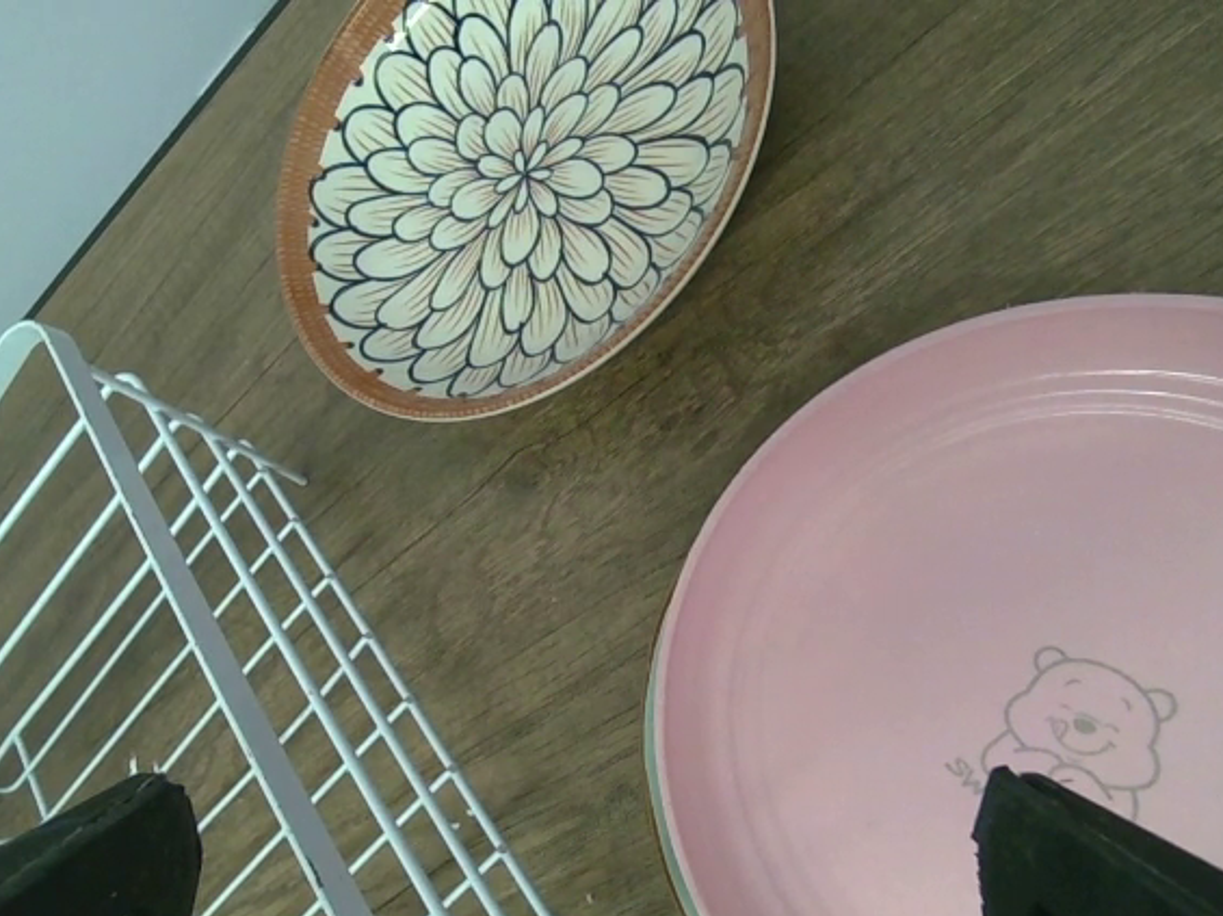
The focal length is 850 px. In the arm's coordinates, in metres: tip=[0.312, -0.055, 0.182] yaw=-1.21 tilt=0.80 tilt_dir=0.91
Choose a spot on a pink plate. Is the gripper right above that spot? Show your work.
Pink plate: at (992, 557)
Where the gripper would land: (857, 757)
Gap right in the image ≈ 0.038 m
Gap up in the image ≈ 0.050 m
Image right, in the arm's axes = (cos(yaw), sin(yaw)) = (cos(-1.21), sin(-1.21)) = (0.353, -0.936)
Image up, in the arm's axes = (-sin(yaw), cos(yaw)) = (0.936, 0.353)
Move = gap right × image right + gap up × image up = 0.038 × (0.353, -0.936) + 0.050 × (0.936, 0.353) = (0.060, -0.018) m
Goal = tip + move = (0.312, -0.055) + (0.060, -0.018) = (0.372, -0.073) m
Distance to move = √(0.060² + (-0.018)²) = 0.063 m
Lined up (within 0.02 m)? 0.063 ≥ 0.02, so no
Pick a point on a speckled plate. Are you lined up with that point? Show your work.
Speckled plate: at (516, 172)
Where the gripper would land: (857, 757)
Gap right in the image ≈ -0.111 m
Gap up in the image ≈ 0.213 m
Image right, in the arm's axes = (cos(yaw), sin(yaw)) = (cos(-1.21), sin(-1.21)) = (0.353, -0.936)
Image up, in the arm's axes = (-sin(yaw), cos(yaw)) = (0.936, 0.353)
Move = gap right × image right + gap up × image up = -0.111 × (0.353, -0.936) + 0.213 × (0.936, 0.353) = (0.160, 0.179) m
Goal = tip + move = (0.312, -0.055) + (0.160, 0.179) = (0.472, 0.124) m
Distance to move = √(0.160² + 0.179²) = 0.240 m
Lined up (within 0.02 m)? 0.240 ≥ 0.02, so no
